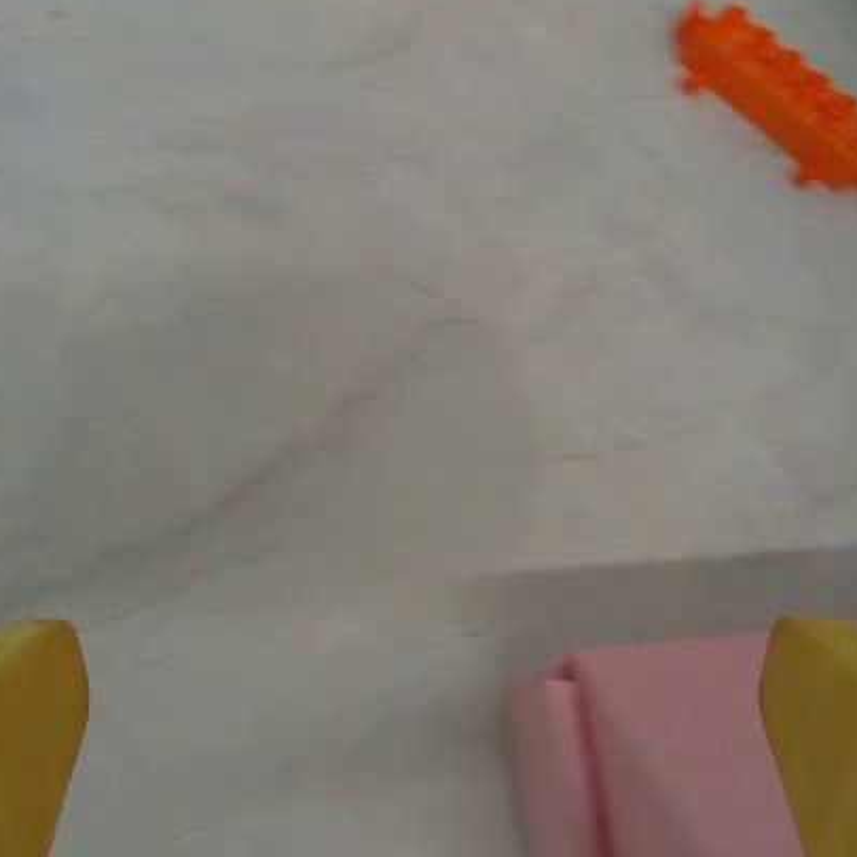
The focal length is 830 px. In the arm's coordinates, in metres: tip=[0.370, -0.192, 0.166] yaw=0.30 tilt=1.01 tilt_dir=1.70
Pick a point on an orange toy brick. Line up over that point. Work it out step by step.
Orange toy brick: pixel (735, 58)
Going straight down, the gripper lands at: (271, 766)
Gap right in the picture ≈ 0.177 m
Gap up in the picture ≈ 0.280 m
Picture right, in the arm's axes = (cos(yaw), sin(yaw)) = (cos(0.30), sin(0.30)) = (0.955, 0.296)
Picture up, in the arm's axes = (-sin(yaw), cos(yaw)) = (-0.296, 0.955)
Move = gap right * picture right + gap up * picture up = 0.177 * (0.955, 0.296) + 0.280 * (-0.296, 0.955) = (0.086, 0.320) m
New position = tip + move = (0.370, -0.192) + (0.086, 0.320) = (0.456, 0.128) m
Distance to move = sqrt(0.086^2 + 0.320^2) = 0.331 m
Lined up before the move (within 0.02 m)? 0.331 >= 0.02, so no
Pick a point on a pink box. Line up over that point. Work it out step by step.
Pink box: pixel (646, 760)
Going straight down, the gripper lands at: (271, 766)
Gap right in the picture ≈ 0.075 m
Gap up in the picture ≈ -0.002 m
Picture right, in the arm's axes = (cos(yaw), sin(yaw)) = (cos(0.30), sin(0.30)) = (0.955, 0.296)
Picture up, in the arm's axes = (-sin(yaw), cos(yaw)) = (-0.296, 0.955)
Move = gap right * picture right + gap up * picture up = 0.075 * (0.955, 0.296) + (-0.002) * (-0.296, 0.955) = (0.072, 0.020) m
New position = tip + move = (0.370, -0.192) + (0.072, 0.020) = (0.442, -0.172) m
Distance to move = sqrt(0.072^2 + 0.020^2) = 0.075 m
Lined up before the move (within 0.02 m)? 0.075 >= 0.02, so no
